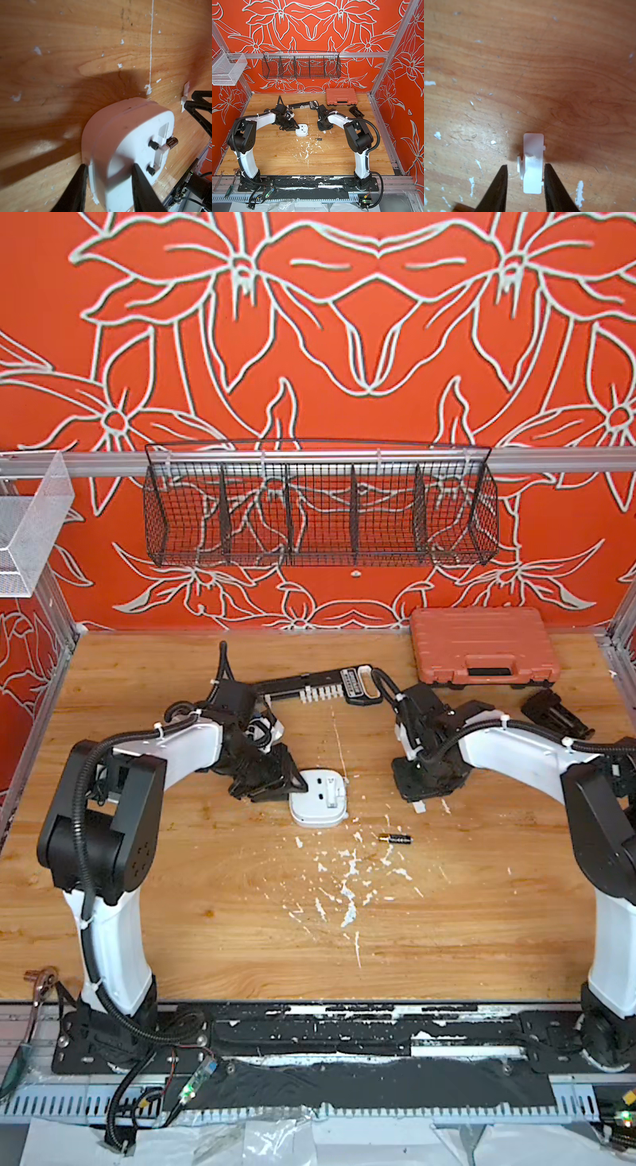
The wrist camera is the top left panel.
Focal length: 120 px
Camera distance of the surface at 189,39? Answer in a sentence.

Its depth is about 168mm.

Is the surface at 67,166 located more distant from the camera compared to the surface at 80,179? Reply YES or NO.

YES

Less than 200mm between the lens and the surface at 160,15? Reply YES or NO.

YES

